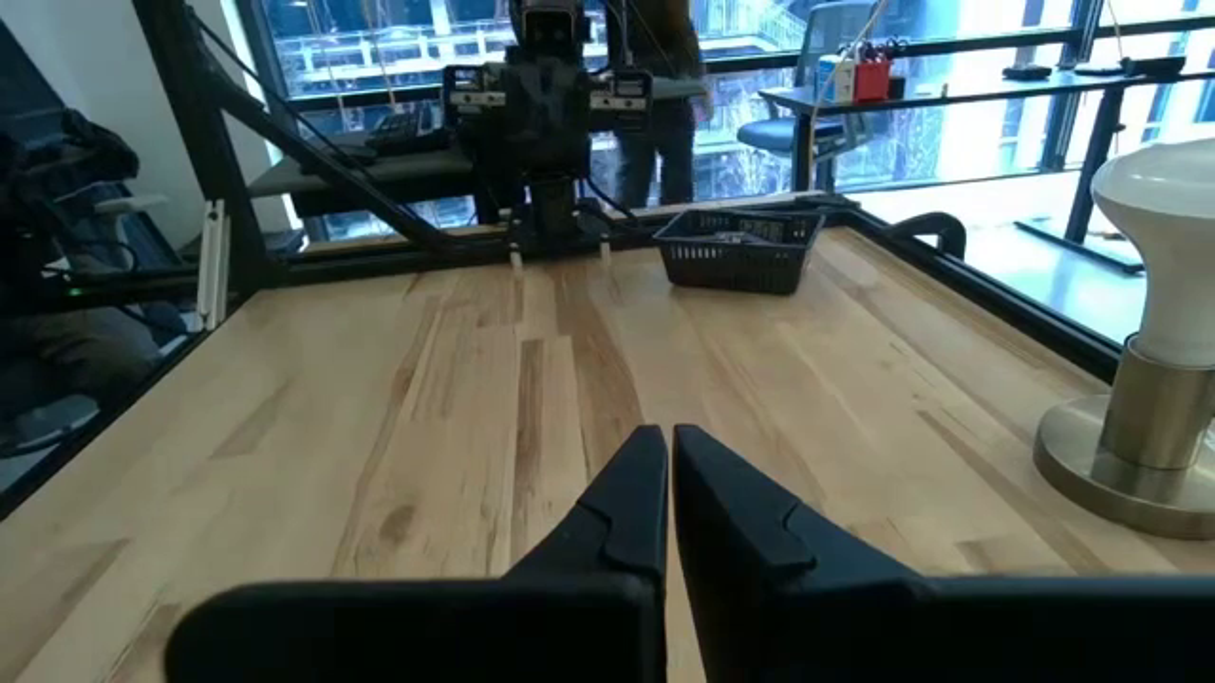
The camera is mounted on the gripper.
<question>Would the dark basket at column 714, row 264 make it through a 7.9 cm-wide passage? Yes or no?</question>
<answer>no</answer>
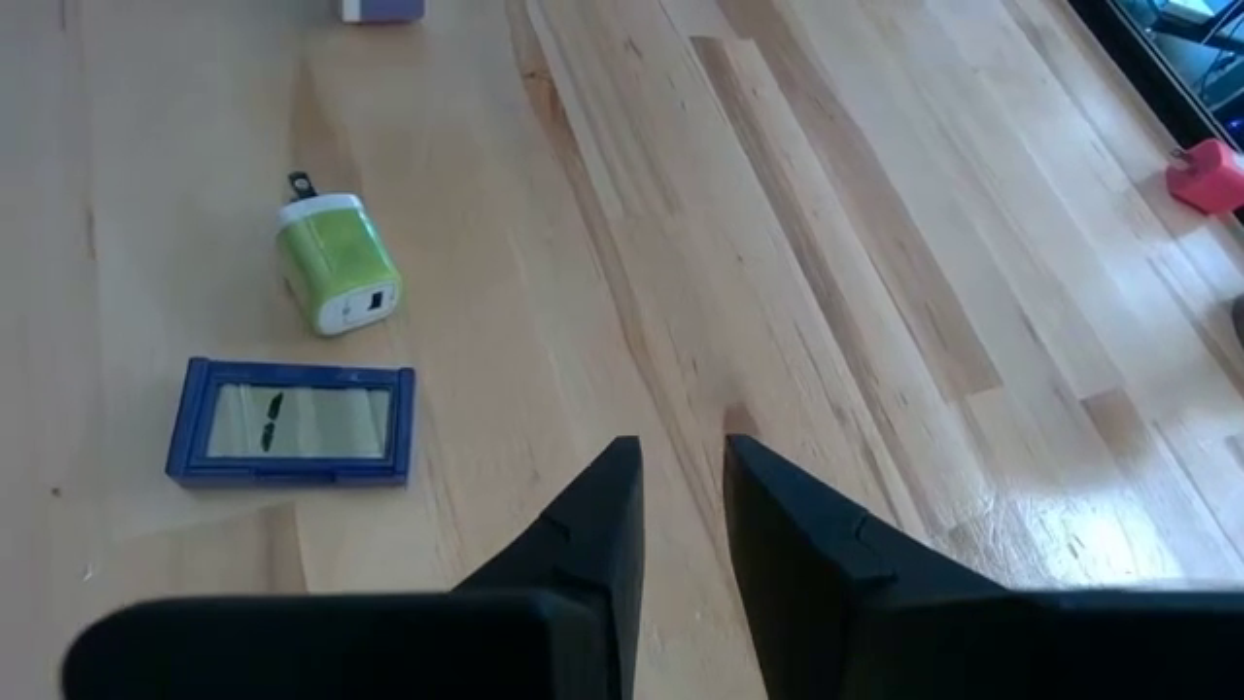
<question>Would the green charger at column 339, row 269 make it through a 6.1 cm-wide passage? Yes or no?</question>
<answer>yes</answer>
